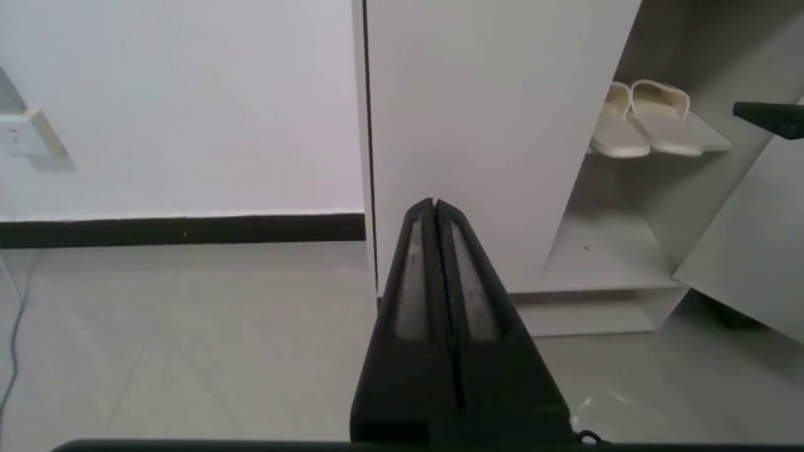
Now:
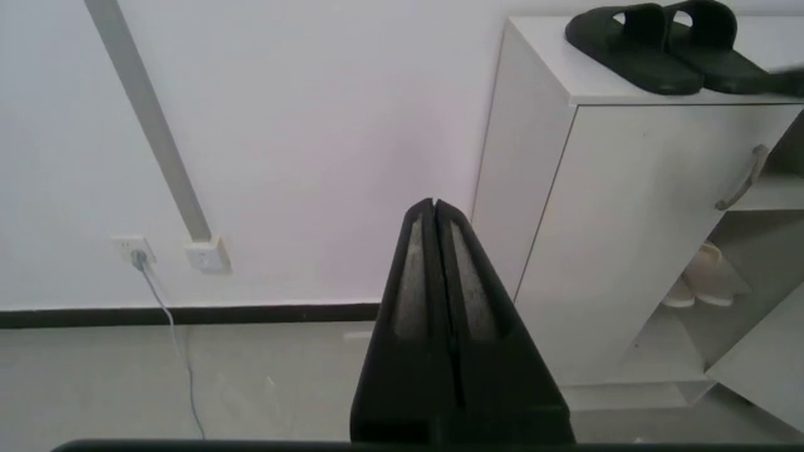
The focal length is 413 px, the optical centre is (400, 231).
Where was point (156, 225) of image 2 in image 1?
out of view
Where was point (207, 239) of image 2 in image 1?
[20, 110]
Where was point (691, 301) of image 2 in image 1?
[645, 150]
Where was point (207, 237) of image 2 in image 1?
[20, 108]
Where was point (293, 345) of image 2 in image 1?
[163, 271]
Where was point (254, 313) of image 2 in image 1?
[116, 231]
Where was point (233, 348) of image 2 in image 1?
[87, 274]
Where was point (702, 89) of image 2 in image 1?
out of view
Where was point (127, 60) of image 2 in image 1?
out of view
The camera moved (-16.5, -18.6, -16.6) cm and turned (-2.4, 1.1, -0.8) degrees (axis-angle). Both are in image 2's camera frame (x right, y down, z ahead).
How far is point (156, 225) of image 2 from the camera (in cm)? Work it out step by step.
Match in image 1: out of view, so can't triangulate
Estimated depth ≈ 62.5 cm
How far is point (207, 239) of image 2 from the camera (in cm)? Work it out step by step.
Match in image 1: (20, 110)
Lens distortion: small
With the camera's turn undone = (20, 110) rotated by (2.4, -1.1, 0.8) degrees = (2, 83)
Parallax in x = 2 − 207 = -205 px
Pixels from centre = 2 − 400 = -398 px
Depth = (focal length × move right − pixels from centre × move ahead) ÷ parallax = (413 × (-16.5) − (-398) × (-16.6)) ÷ (-205) = (-6814.5 − 6606.8) ÷ (-205) = -13421.3 ÷ (-205) = 65.5 cm
